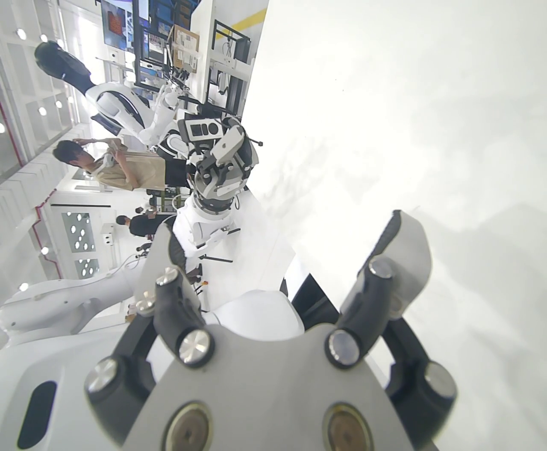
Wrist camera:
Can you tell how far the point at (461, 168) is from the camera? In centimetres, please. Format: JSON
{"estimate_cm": 17.7}
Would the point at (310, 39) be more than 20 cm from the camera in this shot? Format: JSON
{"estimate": true}
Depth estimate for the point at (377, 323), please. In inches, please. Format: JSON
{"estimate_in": 2.6}
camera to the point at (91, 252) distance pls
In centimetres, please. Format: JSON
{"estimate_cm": 441.5}
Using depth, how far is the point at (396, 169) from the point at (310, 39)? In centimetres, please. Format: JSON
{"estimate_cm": 30.0}
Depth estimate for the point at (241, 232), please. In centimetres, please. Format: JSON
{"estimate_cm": 225.4}
